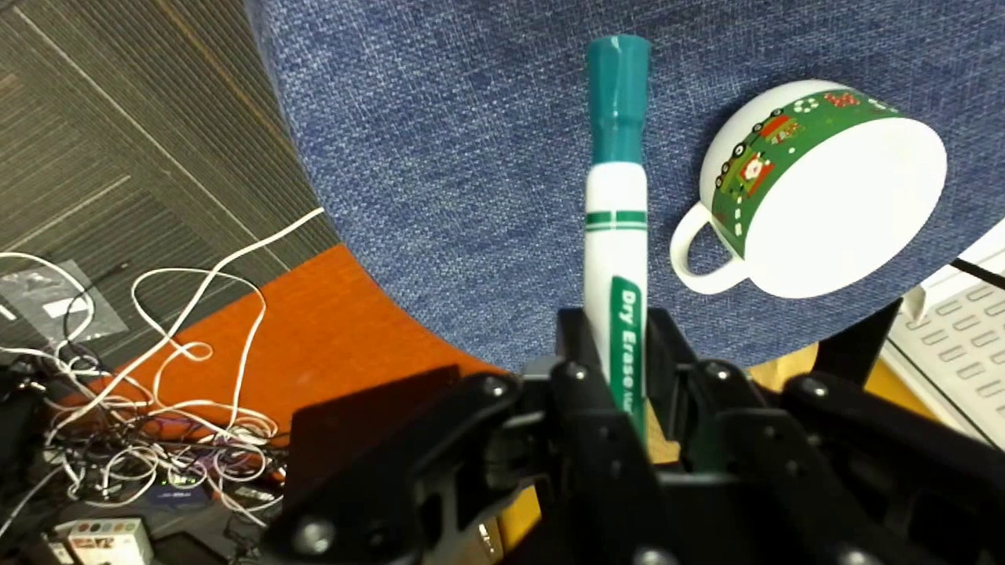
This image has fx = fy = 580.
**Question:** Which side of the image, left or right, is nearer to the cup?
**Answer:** Right

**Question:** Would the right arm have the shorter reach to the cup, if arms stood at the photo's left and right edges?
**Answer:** Yes

